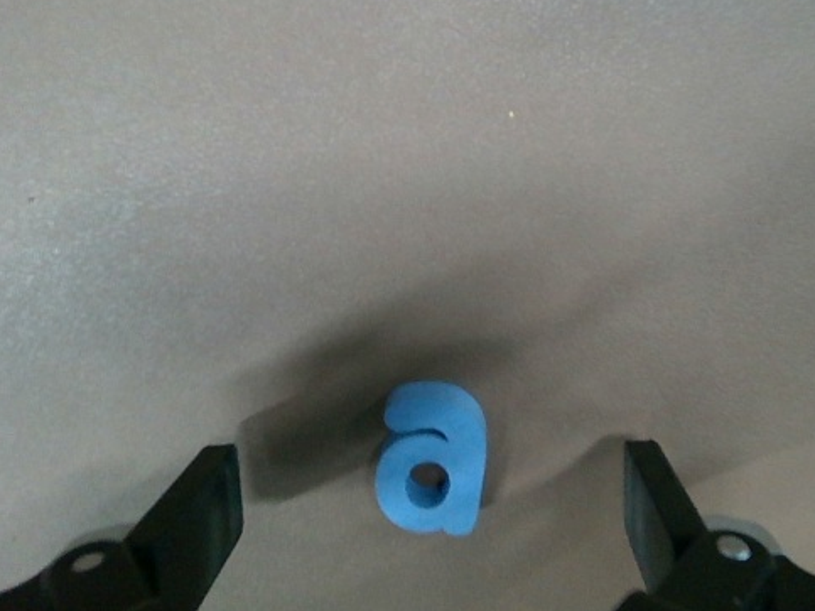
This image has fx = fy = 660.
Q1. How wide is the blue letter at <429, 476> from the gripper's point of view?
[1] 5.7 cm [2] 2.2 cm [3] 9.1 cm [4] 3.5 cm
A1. [2] 2.2 cm

